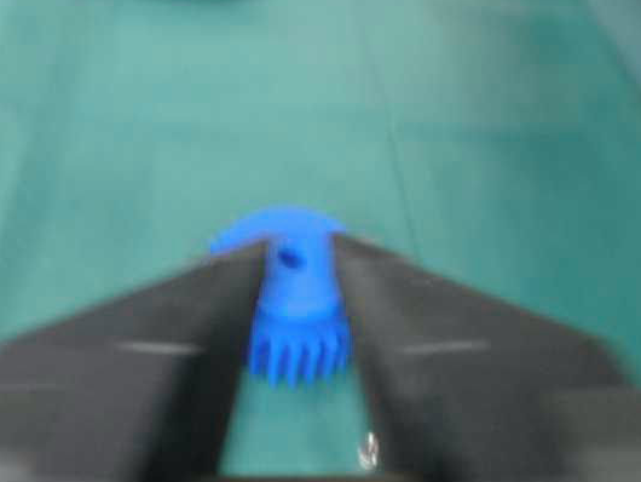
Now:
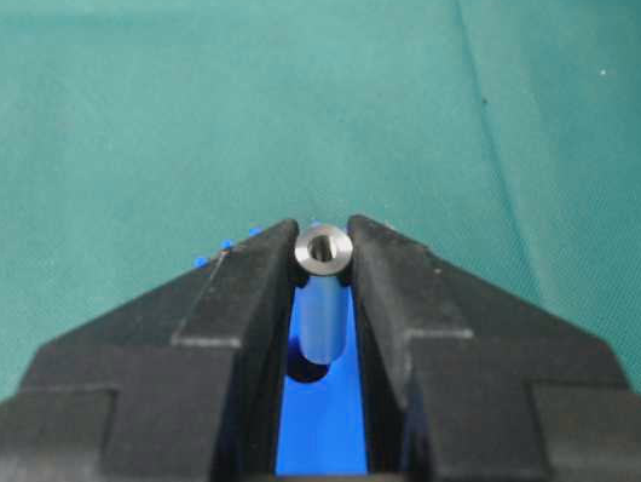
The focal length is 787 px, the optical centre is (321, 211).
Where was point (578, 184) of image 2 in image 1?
[458, 216]
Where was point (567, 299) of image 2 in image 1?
[445, 262]
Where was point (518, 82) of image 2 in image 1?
[432, 171]
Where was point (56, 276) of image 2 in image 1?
[181, 230]
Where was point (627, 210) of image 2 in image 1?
[482, 229]
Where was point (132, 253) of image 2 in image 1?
[222, 224]
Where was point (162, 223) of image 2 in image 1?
[238, 213]
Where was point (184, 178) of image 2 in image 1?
[251, 195]
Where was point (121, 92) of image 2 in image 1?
[220, 156]
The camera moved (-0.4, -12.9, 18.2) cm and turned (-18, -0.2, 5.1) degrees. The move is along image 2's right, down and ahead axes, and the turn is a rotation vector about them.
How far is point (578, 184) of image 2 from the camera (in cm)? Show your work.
In image 1: (458, 216)
Lens distortion: small
Corrected for the turn = (458, 216) rotated by (18, 0.2, -5.1) degrees = (456, -52)
Shift in y = -52 − 184 = -236 px
Pixels from centre = -52 − 211 = -263 px
Depth = (focal length × move down − pixels from centre × move ahead) / shift = (787 × (-12.9) − (-263) × 18.2) / (-236) = (-10152.3 − (-4786.6)) / (-236) = -5365.7 / (-236) = 22.7 cm
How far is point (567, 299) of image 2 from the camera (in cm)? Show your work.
In image 1: (445, 262)
Lens distortion: small
Corrected for the turn = (445, 262) rotated by (18, 0.2, -5.1) degrees = (445, -1)
Shift in y = -1 − 299 = -300 px
Pixels from centre = -1 − 211 = -212 px
Depth = (focal length × move down − pixels from centre × move ahead) / shift = (787 × (-12.9) − (-212) × 18.2) / (-300) = (-10152.3 − (-3858.4)) / (-300) = -6293.9 / (-300) = 21.0 cm
